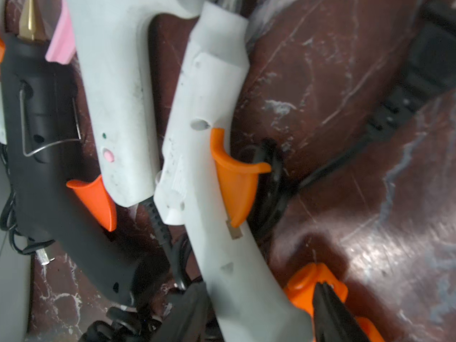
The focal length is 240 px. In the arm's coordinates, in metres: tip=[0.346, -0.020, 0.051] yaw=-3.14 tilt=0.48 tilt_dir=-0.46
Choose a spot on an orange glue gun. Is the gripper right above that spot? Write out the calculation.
Orange glue gun: at (307, 278)
Where the gripper would land: (259, 296)
Offset right in the picture ≈ 0.013 m
Offset up in the picture ≈ -0.009 m (as if seen from straight overhead; perspective puts the point's pixel above the landing spot)
Picture right, in the arm's axes = (cos(yaw), sin(yaw)) = (cos(-3.14), sin(-3.14)) = (-1.000, -0.002)
Picture up, in the arm's axes = (-sin(yaw), cos(yaw)) = (0.002, -1.000)
Move = offset right * picture right + offset up * picture up = 0.013 * (-1.000, -0.002) + (-0.009) * (0.002, -1.000) = (-0.013, 0.009) m
Goal = tip + move = (0.346, -0.020) + (-0.013, 0.009) = (0.333, -0.011) m
Distance to move = sqrt((-0.013)^2 + 0.009^2) = 0.016 m
Lined up (within 0.02 m)? 0.016 < 0.02, so yes
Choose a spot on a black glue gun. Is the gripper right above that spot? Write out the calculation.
Black glue gun: at (43, 155)
Where the gripper would land: (259, 296)
Offset right in the picture ≈ -0.168 m
Offset up in the picture ≈ 0.032 m
Picture right, in the arm's axes = (cos(yaw), sin(yaw)) = (cos(-3.14), sin(-3.14)) = (-1.000, -0.002)
Picture up, in the arm's axes = (-sin(yaw), cos(yaw)) = (0.002, -1.000)
Move = offset right * picture right + offset up * picture up = -0.168 * (-1.000, -0.002) + 0.032 * (0.002, -1.000) = (0.168, -0.032) m
Goal = tip + move = (0.346, -0.020) + (0.168, -0.032) = (0.514, -0.052) m
Distance to move = sqrt(0.168^2 + (-0.032)^2) = 0.171 m
Lined up (within 0.02 m)? 0.171 >= 0.02, so no
